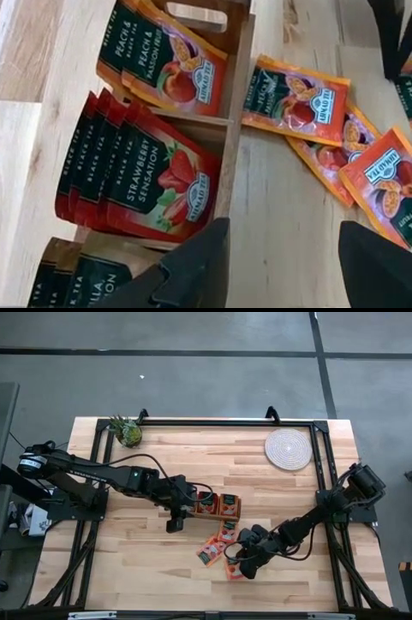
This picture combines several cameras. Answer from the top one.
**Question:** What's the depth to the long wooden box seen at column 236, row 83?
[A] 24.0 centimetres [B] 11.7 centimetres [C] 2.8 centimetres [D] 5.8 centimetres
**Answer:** [A]

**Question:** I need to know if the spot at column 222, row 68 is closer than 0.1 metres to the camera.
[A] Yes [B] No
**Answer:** [B]

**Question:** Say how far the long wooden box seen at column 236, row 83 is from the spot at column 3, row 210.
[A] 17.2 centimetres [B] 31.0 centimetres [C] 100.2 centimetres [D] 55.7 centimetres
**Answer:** [A]

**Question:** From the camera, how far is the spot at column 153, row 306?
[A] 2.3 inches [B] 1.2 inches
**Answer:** [A]

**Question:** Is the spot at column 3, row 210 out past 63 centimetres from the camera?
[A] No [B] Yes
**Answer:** [A]

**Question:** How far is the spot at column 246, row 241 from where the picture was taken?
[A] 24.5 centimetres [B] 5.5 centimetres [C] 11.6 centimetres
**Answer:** [A]

